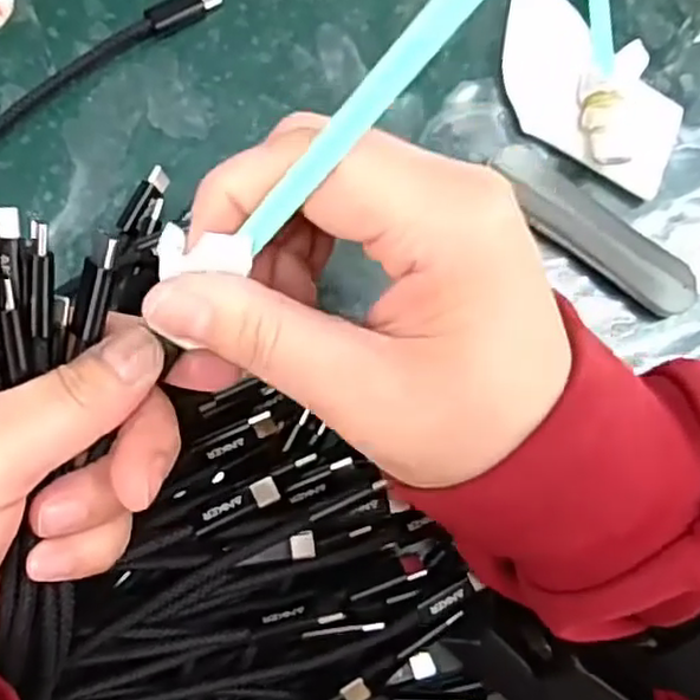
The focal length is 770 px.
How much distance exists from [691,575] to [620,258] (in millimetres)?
125

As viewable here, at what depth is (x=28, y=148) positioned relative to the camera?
255 mm

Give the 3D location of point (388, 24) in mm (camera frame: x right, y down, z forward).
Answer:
(12, -113, 277)

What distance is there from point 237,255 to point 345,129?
0.039 m

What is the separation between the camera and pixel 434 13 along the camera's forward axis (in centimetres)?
13.2

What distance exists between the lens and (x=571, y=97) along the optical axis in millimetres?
278

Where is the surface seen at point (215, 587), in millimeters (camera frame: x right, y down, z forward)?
(-40, 70, 218)

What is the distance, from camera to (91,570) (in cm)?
18.6

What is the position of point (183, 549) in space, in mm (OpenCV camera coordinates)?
(-48, 57, 211)

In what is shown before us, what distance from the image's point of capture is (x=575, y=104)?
278mm

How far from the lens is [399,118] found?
27.5cm

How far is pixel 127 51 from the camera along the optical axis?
263 millimetres

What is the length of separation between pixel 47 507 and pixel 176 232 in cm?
7.3

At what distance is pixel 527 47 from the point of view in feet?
0.924

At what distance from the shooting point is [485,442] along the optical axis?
0.168 metres
